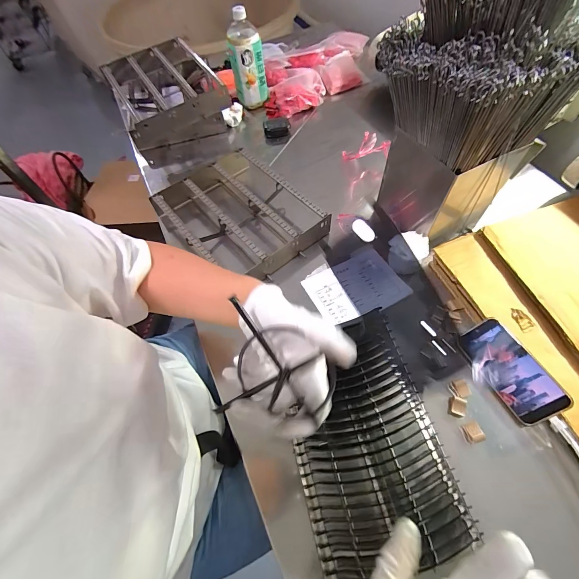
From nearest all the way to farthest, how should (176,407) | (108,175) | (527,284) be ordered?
1. (176,407)
2. (527,284)
3. (108,175)

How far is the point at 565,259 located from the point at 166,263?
68.7 centimetres

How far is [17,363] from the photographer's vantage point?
199mm

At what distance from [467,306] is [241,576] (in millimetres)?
1129

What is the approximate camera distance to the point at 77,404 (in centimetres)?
22.3

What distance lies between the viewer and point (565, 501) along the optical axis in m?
0.429

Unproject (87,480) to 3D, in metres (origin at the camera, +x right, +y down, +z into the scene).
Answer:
(-0.136, 0.129, 0.206)

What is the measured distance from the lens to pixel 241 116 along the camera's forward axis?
2.952ft

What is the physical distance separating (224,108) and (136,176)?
0.454m

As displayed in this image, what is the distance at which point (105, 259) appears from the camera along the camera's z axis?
33.0 centimetres

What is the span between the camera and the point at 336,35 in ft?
3.462

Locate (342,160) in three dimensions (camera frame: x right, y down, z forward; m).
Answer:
(0.138, -0.336, 0.800)

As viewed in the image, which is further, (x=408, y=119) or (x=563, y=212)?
(x=563, y=212)

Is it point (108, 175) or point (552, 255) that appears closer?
point (552, 255)

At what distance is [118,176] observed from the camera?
3.570 ft

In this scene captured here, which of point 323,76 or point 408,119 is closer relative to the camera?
point 408,119

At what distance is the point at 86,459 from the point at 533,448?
1.883 feet

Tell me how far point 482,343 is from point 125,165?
1.241 metres

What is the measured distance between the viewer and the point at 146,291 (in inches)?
14.59

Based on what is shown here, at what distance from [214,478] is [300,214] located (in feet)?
1.934

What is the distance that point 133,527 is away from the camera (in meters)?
0.226

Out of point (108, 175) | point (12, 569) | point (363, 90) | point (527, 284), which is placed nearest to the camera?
point (12, 569)

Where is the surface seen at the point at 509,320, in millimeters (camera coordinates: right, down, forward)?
(376, 52, 523)
